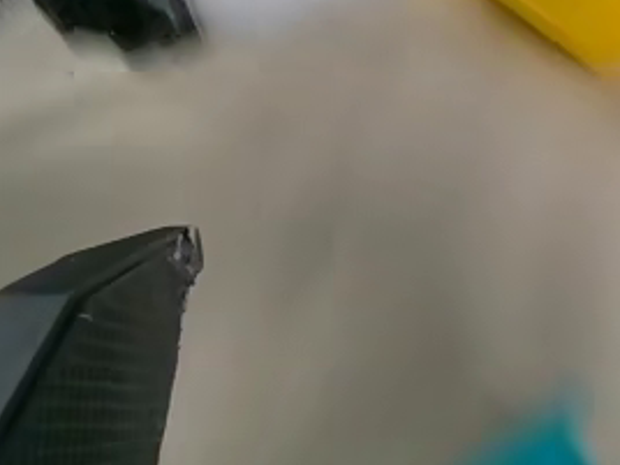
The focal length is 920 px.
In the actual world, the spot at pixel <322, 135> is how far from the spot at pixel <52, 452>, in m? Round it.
0.28 m.
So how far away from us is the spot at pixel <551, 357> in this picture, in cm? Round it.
27 cm.
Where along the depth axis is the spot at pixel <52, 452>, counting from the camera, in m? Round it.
0.07 m.
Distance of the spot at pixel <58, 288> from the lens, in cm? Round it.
8 cm.
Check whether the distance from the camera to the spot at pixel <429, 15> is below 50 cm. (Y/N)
Y.
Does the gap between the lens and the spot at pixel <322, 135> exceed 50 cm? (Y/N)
N.
